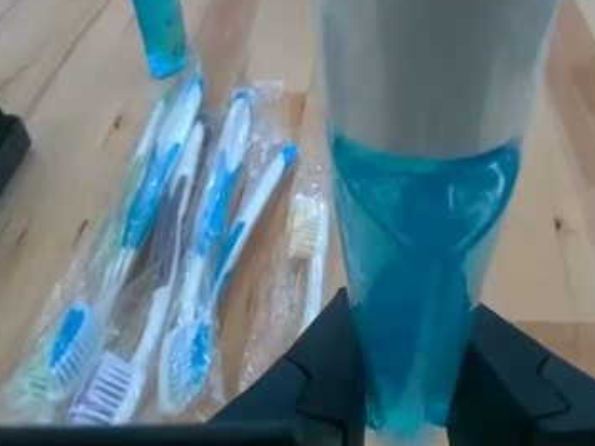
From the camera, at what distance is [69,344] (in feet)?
0.610

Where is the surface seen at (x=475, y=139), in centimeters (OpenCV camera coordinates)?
(1.6, -0.7, 4.6)

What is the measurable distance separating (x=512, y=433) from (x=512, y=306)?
156 mm

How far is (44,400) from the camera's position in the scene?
0.585 feet

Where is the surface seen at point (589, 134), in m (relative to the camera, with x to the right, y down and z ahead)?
(0.151, -0.046, 0.264)

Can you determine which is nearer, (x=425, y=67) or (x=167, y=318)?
(x=425, y=67)

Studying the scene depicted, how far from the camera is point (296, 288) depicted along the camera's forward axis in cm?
21.7

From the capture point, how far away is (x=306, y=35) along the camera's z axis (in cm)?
34.7

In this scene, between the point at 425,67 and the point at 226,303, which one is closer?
the point at 425,67

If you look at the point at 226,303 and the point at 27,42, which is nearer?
the point at 226,303

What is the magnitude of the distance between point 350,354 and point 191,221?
0.542 ft

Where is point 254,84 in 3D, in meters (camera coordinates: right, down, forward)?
(-0.024, -0.080, 0.314)

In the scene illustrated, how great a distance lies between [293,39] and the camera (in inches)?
13.58

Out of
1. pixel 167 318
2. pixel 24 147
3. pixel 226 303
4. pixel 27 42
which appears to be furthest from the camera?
pixel 27 42

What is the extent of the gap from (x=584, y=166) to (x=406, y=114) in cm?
24.3

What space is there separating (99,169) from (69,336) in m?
0.116

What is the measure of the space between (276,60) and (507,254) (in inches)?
7.33

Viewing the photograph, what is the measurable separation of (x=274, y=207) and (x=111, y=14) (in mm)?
229

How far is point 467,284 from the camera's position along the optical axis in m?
0.061

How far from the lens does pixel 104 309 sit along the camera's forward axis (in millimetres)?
200

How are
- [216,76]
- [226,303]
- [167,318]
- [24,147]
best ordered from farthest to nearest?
[216,76] > [24,147] > [226,303] > [167,318]

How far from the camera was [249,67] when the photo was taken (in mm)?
329

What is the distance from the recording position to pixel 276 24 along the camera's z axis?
0.359 meters
